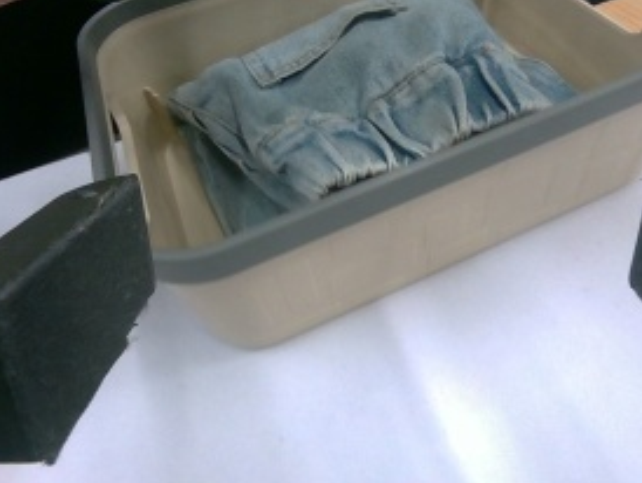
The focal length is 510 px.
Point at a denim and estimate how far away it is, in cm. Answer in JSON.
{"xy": [394, 78], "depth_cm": 24.5}
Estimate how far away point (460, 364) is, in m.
0.220
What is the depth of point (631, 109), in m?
0.208
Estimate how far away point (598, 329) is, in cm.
22.3
